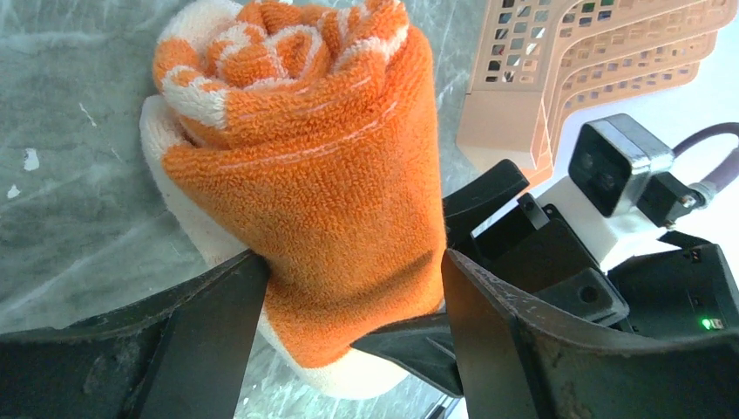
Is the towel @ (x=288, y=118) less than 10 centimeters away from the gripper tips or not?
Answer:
yes
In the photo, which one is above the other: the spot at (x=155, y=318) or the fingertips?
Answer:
the fingertips
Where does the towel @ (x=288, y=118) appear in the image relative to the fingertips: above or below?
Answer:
above
